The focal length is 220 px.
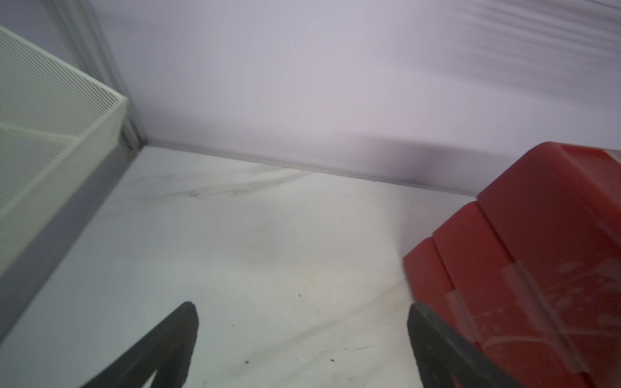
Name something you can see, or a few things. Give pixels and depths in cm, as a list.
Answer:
- cabinet (538, 252): 16.6 cm

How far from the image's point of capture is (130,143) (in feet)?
1.262

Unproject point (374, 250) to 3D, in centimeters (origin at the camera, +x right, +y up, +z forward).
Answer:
(11.1, -8.9, 35.1)

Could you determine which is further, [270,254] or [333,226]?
[333,226]

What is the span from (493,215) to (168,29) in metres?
0.435

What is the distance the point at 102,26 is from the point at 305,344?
0.462m

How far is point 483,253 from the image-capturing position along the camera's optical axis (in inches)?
8.24

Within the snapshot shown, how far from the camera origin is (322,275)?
1.022 ft

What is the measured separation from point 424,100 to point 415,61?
0.064 m

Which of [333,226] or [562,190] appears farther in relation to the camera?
[333,226]

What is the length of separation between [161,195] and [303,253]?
24.1cm

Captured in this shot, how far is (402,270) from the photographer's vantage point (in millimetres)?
338

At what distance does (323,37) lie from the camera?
0.295 m

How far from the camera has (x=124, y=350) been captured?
228 mm

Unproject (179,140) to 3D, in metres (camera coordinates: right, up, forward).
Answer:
(-0.246, 0.092, 0.423)

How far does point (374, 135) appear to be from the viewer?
1.310ft

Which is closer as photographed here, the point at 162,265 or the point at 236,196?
the point at 162,265

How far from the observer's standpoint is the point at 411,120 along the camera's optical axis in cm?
37.5
